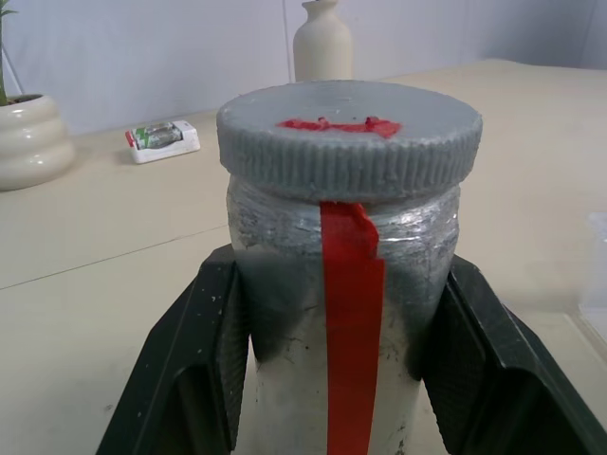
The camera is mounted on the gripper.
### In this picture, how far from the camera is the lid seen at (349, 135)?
about 5.6 centimetres

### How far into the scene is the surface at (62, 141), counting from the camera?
about 36.5 centimetres

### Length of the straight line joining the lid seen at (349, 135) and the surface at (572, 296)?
about 15.9 centimetres

